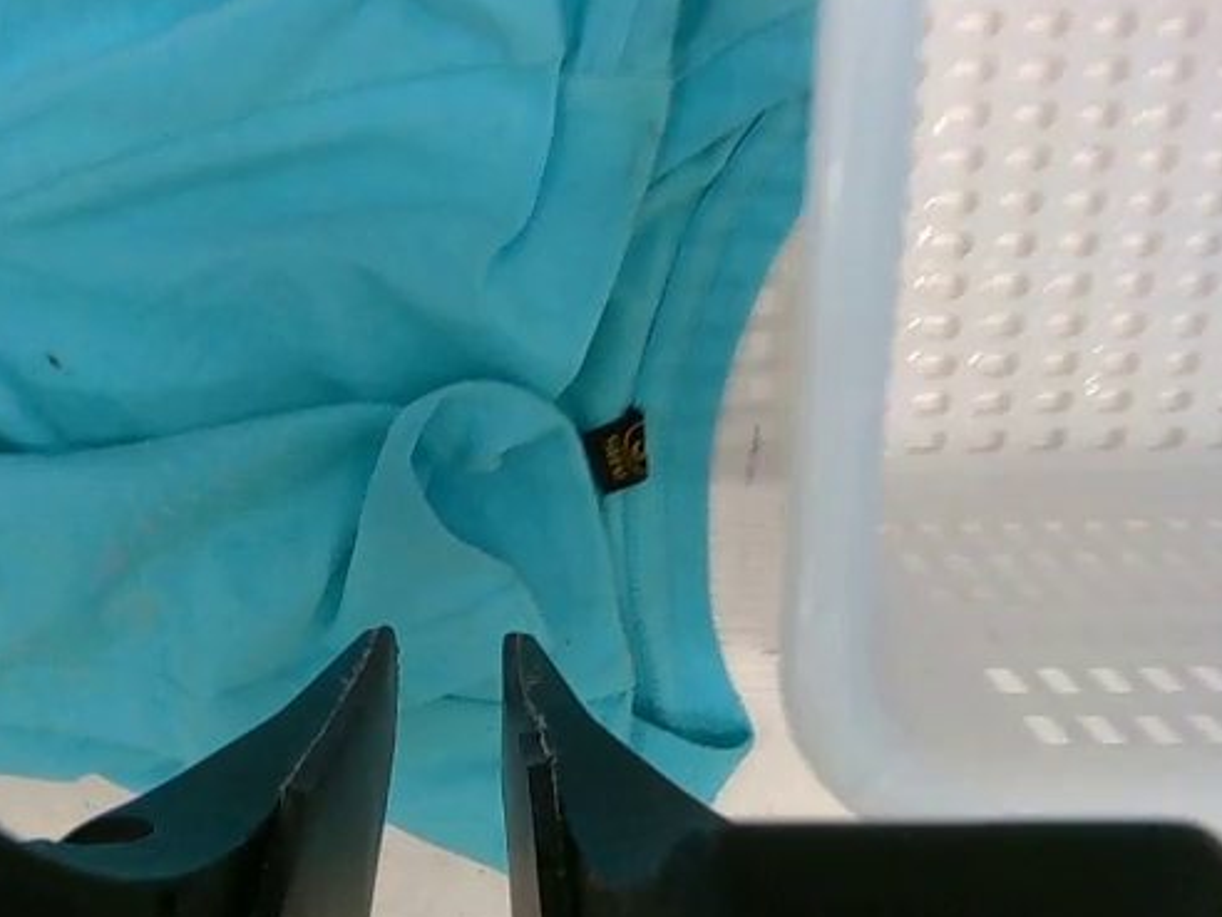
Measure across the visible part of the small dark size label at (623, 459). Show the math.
Physical size ≈ 1.6 cm
Edge pixels: (611, 423), (631, 484)
Size in pixels = sqrt((631 - 611)^2 + (484 - 423)^2) = 64 px
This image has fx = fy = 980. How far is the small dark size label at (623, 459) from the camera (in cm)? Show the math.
Distance from the camera = focal length * physical size / size in pixels = 980 * 1.6 / 64 = 24.5 cm
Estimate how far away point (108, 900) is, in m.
0.044
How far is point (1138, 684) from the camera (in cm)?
18.9
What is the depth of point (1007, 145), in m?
0.225
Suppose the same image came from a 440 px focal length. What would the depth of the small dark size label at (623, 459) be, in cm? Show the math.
Distance from the camera = focal length * physical size / size in pixels = 440 * 1.6 / 64 = 11.0 cm
